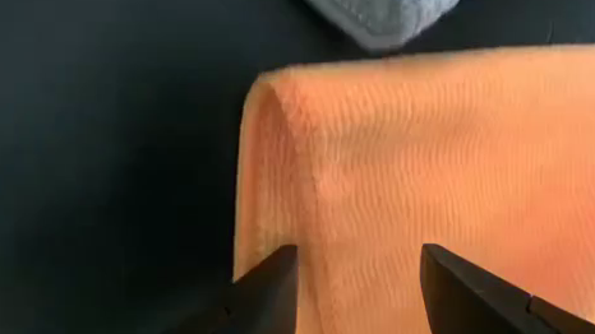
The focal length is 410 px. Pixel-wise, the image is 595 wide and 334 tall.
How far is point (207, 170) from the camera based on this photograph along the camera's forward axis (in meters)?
0.103

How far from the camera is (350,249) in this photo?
0.107 m

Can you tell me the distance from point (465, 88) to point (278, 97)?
49mm

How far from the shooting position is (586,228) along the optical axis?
5.15 inches

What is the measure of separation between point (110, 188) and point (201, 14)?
4.5 centimetres

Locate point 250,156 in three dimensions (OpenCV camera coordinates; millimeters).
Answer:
(-11, -2, 100)

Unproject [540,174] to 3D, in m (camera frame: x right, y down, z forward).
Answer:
(0.076, 0.002, 0.123)

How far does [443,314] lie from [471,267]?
1.2cm

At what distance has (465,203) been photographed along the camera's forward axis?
116 mm

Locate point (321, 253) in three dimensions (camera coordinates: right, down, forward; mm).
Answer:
(6, 22, 106)

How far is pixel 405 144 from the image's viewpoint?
10.5cm

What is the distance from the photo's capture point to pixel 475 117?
109 mm

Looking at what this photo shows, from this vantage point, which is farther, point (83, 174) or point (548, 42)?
point (548, 42)

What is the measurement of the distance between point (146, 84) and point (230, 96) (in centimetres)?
1.9

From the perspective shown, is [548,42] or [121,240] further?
[548,42]

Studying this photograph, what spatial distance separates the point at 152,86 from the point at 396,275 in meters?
0.080

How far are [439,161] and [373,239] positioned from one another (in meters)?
0.028

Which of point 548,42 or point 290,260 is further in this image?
point 548,42

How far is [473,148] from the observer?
113mm

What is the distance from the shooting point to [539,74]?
0.368 feet

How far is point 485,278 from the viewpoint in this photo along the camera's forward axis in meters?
0.080
